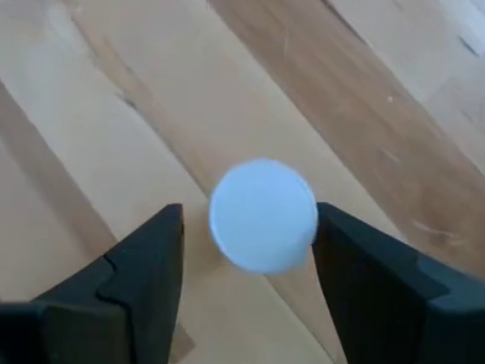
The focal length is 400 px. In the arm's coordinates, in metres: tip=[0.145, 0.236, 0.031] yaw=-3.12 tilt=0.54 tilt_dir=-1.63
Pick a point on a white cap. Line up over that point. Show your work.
White cap: pixel (264, 207)
Going straight down, the gripper lands at: (254, 219)
Gap right in the image ≈ 0.000 m
Gap up in the image ≈ 0.002 m
Image right, in the arm's axes = (cos(yaw), sin(yaw)) = (cos(-3.12), sin(-3.12)) = (-1.000, -0.022)
Image up, in the arm's axes = (-sin(yaw), cos(yaw)) = (0.022, -1.000)
Move = gap right · image right + gap up · image up = 0.000 · (-1.000, -0.022) + 0.002 · (0.022, -1.000) = (0.000, -0.002) m
Target = tip + move = (0.145, 0.236) + (0.000, -0.002) = (0.145, 0.234) m
Distance to move = √(0.000² + (-0.002)²) = 0.002 m
Already lined up (within 0.02 m)? 0.002 < 0.02, so yes
